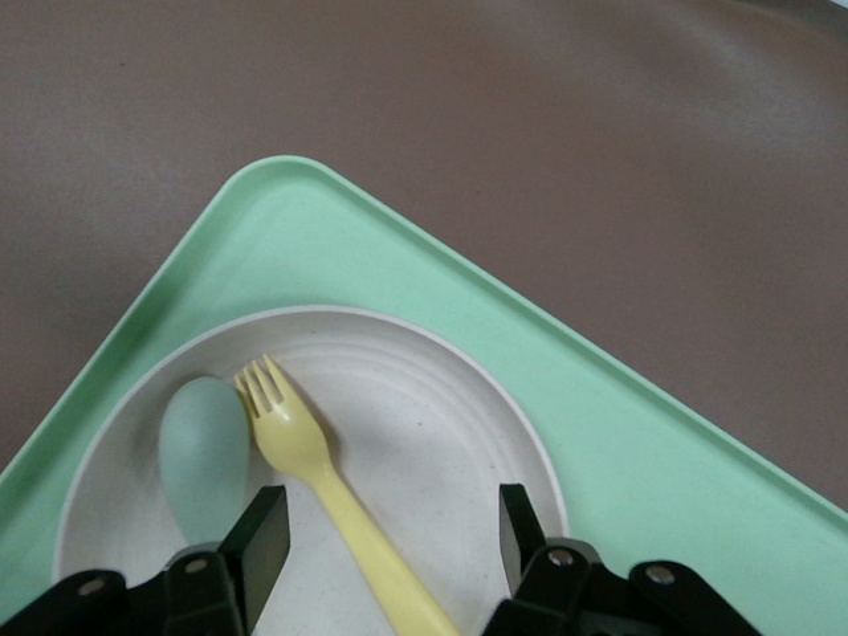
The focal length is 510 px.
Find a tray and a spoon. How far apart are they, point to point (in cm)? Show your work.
Tray: at (623, 437), depth ≈ 23.1 cm
Spoon: at (203, 443), depth ≈ 19.7 cm
Gap across the image ≈ 17.5 cm
Depth gap = 23.1 − 19.7 = 3.4 cm
Distance = √(gap across the image² + depth gap²) = √(17.5² + 3.4²) = 17.8 cm
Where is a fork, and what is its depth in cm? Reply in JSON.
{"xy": [318, 469], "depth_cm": 21.2}
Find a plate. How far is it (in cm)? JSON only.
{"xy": [437, 424], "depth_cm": 22.5}
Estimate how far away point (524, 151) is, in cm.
25.2
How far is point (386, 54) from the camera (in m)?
0.259
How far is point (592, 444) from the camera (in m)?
0.230
